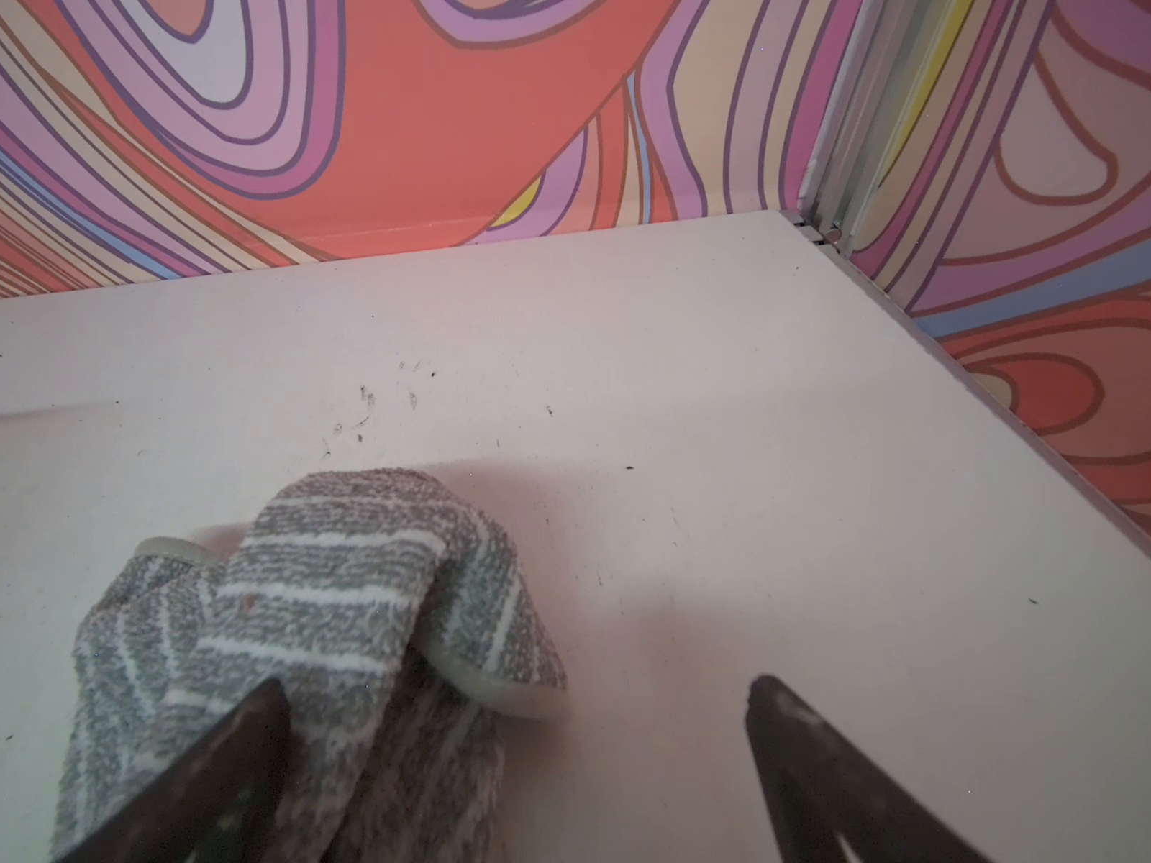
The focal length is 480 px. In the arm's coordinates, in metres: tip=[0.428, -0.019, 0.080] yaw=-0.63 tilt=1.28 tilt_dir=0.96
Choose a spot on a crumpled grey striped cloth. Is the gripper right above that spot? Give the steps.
Crumpled grey striped cloth: at (333, 613)
Spot straight below the gripper: (528, 796)
Gap right in the picture ≈ -0.040 m
Gap up in the picture ≈ 0.016 m
Picture right, in the arm's axes = (cos(yaw), sin(yaw)) = (cos(-0.63), sin(-0.63)) = (0.808, -0.589)
Picture up, in the arm's axes = (-sin(yaw), cos(yaw)) = (0.589, 0.808)
Move = gap right × picture right + gap up × picture up = -0.040 × (0.808, -0.589) + 0.016 × (0.589, 0.808) = (-0.023, 0.036) m
Target = tip + move = (0.428, -0.019) + (-0.023, 0.036) = (0.405, 0.017) m
Length of the move = √((-0.023)² + 0.036²) = 0.043 m
Lined up (within 0.02 m)? 0.043 ≥ 0.02, so no
